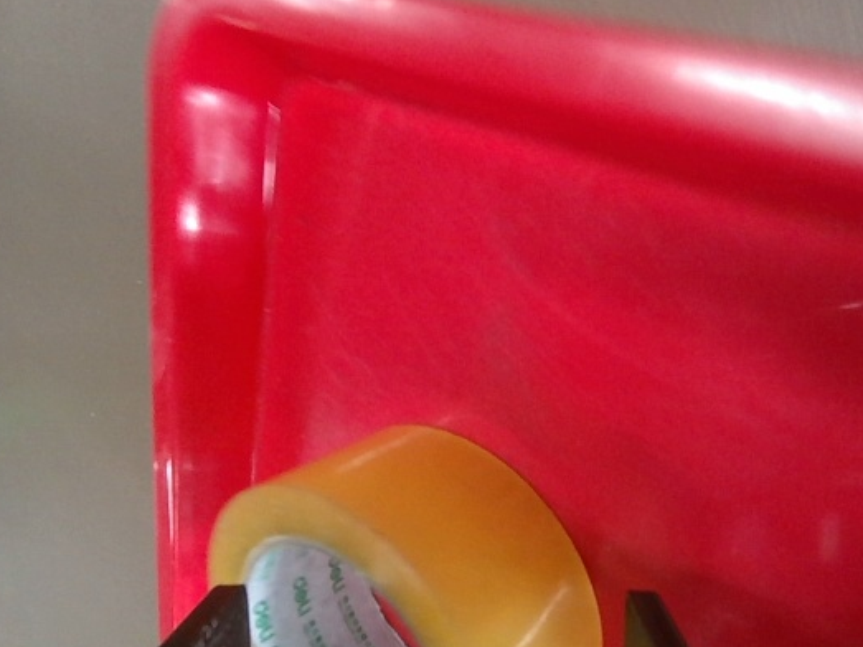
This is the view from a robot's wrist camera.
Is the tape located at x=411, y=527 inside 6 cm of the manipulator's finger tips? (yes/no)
Yes.
